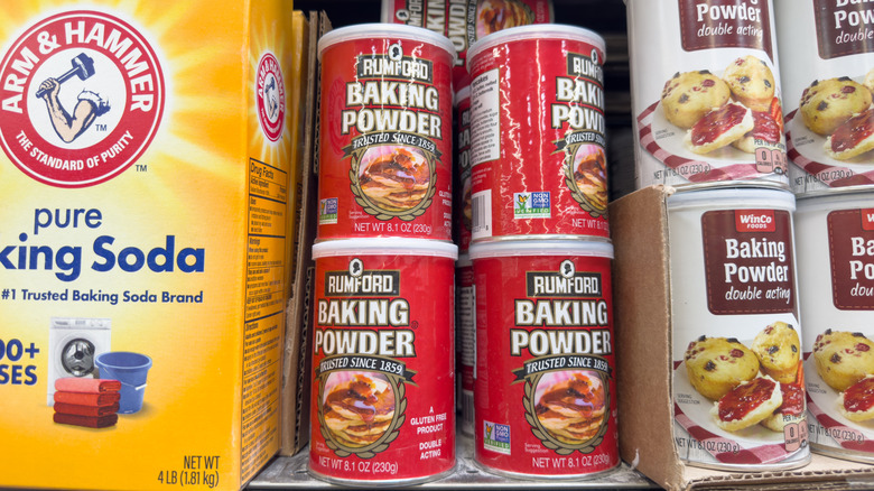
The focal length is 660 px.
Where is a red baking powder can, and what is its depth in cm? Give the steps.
Pixel: (383, 362)
Endpoints: (379, 483), (386, 241)
Size in pixels = sqrt((386 - 379)**2 + (483 - 241)**2) = 242 px
Actual size ~ 10.6 cm
Distance from the camera = focal length * actual size / size in pixels = 660 * 10.6 / 242 = 28.9 cm
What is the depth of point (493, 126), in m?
0.32
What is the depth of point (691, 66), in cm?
30.7
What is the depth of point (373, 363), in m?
0.28
